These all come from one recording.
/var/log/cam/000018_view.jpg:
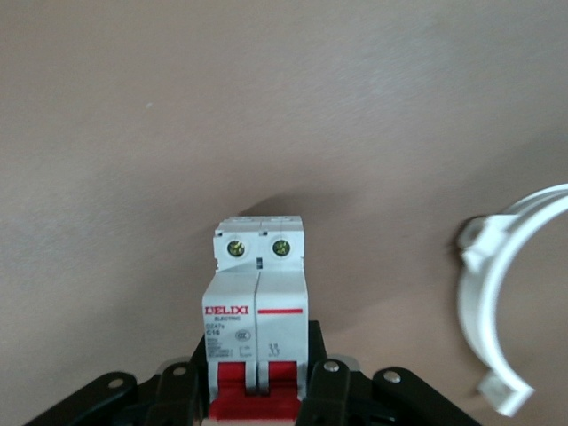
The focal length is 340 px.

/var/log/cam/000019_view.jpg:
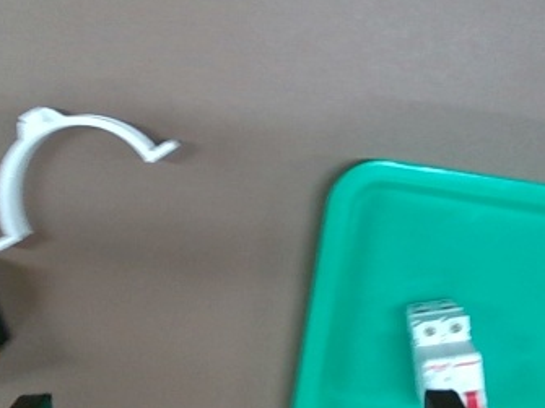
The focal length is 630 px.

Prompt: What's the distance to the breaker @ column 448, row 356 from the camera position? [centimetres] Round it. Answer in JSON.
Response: {"answer_cm": 41}

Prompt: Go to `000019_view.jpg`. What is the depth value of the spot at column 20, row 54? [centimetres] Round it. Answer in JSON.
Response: {"answer_cm": 44}

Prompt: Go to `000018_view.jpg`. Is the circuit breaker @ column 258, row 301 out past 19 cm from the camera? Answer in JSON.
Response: {"answer": false}

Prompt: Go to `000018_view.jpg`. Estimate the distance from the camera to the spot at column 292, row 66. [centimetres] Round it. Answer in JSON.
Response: {"answer_cm": 17}

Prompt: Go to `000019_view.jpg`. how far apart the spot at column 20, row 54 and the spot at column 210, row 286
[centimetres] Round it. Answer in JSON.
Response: {"answer_cm": 22}

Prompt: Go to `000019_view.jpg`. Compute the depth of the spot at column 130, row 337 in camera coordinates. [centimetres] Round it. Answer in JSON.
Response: {"answer_cm": 48}

